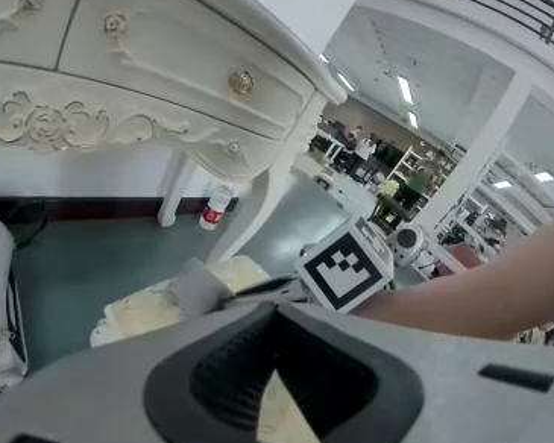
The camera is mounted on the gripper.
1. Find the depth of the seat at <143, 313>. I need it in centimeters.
Estimated at 22.7cm.
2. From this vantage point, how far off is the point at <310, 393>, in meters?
0.090m.
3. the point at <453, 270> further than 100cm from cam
Yes
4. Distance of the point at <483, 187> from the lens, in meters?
Maybe 1.804m.
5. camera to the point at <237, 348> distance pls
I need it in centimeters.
Approximately 8.5cm.
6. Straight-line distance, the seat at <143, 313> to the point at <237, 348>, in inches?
7.9in or so.
